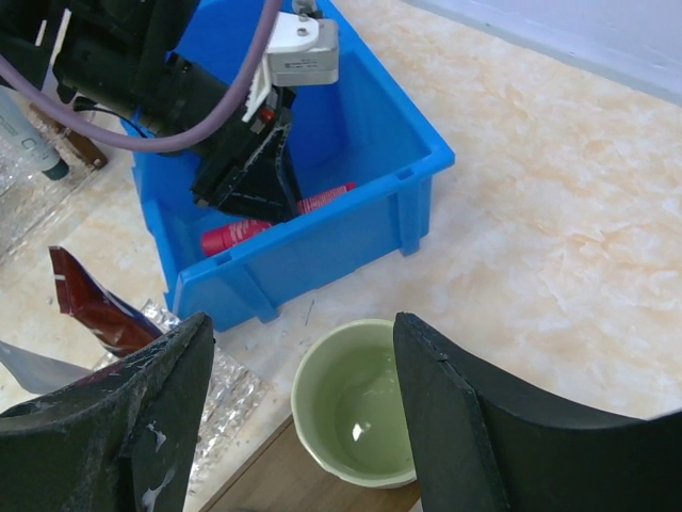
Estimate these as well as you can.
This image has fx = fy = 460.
The red toothpaste tube seen at 212,237: nearer than 100 millimetres to the end effector's fingertips?
No
